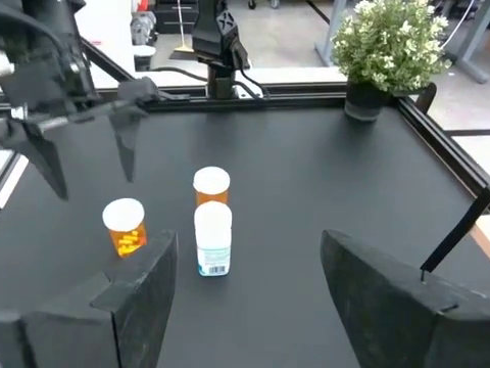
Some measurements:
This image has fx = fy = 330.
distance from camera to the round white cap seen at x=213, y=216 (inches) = 13.8
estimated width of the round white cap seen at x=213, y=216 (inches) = 1.6
